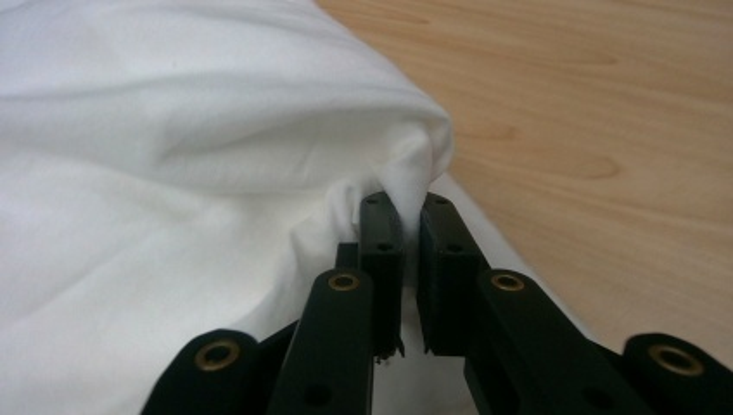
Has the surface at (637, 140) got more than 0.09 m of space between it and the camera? yep
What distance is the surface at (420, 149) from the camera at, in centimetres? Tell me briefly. The surface at (420, 149) appears at a camera distance of 11 cm.
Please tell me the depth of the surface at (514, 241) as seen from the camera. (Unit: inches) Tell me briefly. From the lens, the surface at (514, 241) is about 5 in away.
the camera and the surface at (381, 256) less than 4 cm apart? nope
